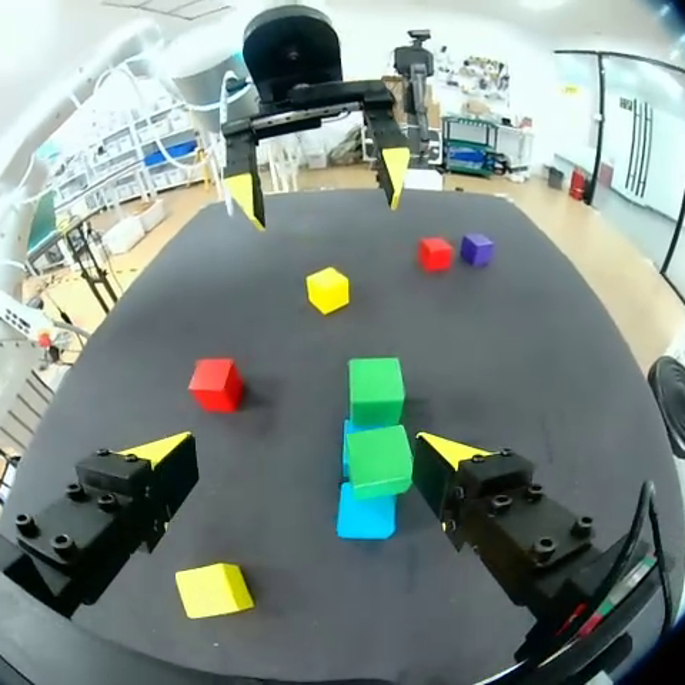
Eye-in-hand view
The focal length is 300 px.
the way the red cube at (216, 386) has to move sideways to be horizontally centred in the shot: right.
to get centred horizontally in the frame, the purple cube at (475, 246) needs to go left.
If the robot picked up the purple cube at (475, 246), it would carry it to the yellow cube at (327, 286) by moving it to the left in the frame.
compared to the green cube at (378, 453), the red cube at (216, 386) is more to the left in this shot.
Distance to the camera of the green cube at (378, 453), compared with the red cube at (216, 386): closer.
